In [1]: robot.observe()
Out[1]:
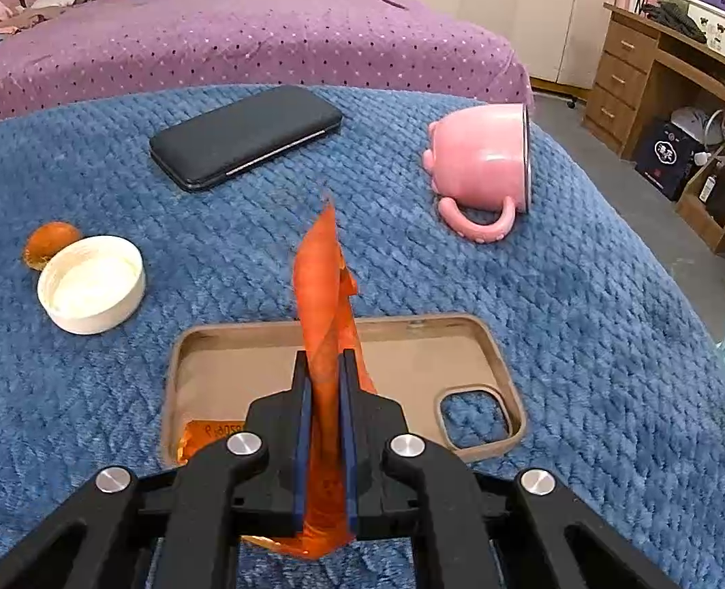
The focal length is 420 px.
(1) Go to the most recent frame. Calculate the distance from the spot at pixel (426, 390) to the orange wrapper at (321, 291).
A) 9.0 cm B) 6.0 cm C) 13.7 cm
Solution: A
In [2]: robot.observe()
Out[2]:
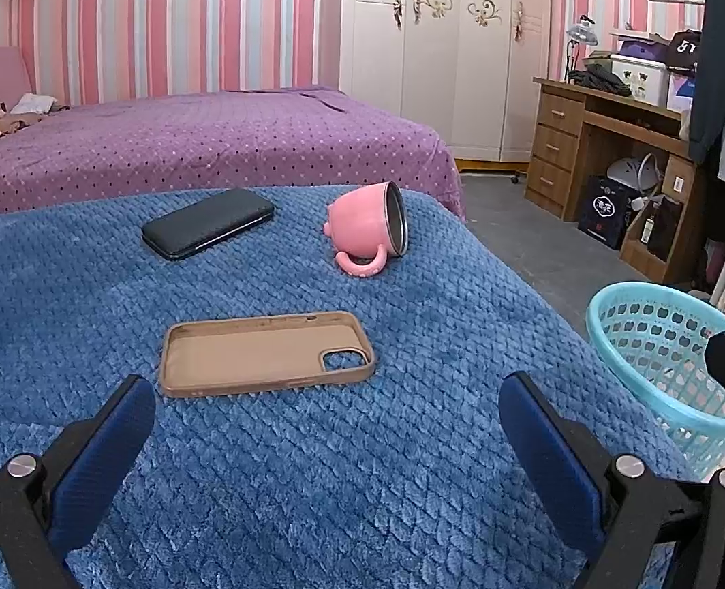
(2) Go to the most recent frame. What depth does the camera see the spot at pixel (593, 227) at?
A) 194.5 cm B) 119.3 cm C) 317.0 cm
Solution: A
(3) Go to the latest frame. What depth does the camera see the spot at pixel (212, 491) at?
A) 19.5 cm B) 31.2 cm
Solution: A
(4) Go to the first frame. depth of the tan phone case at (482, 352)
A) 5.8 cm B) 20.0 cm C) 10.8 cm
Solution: B
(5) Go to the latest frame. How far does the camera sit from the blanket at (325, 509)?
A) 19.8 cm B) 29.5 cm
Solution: A
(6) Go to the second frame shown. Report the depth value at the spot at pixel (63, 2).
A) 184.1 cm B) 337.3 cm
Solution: A
